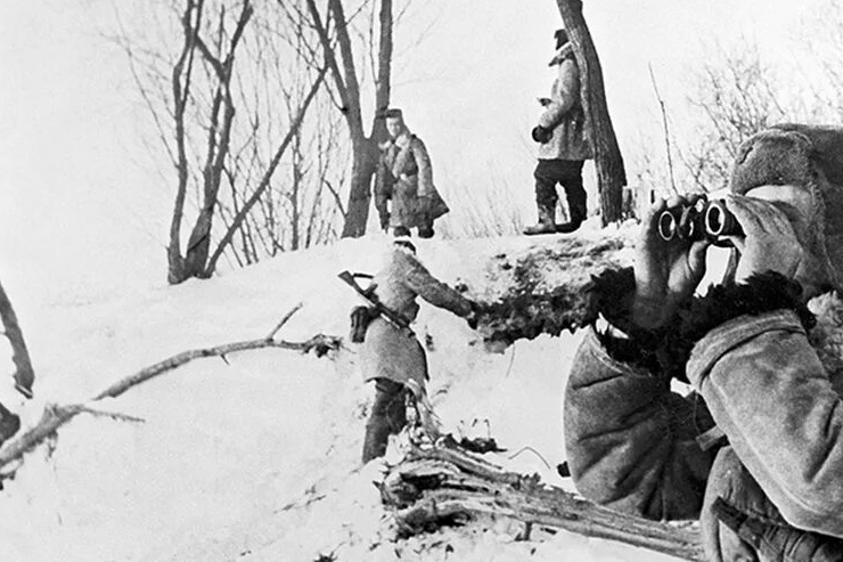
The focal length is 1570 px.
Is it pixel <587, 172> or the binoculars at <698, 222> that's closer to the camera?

The binoculars at <698, 222> is the nearer one.

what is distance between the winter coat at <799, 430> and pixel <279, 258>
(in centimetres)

That's roughly 158 cm.

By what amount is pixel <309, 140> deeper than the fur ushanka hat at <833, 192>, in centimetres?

My estimate is 88 cm.

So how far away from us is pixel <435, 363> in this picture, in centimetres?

About 373 cm.

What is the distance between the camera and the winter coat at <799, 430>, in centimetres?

Roughly 262 cm from the viewpoint.

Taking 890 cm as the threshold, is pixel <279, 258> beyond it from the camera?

no

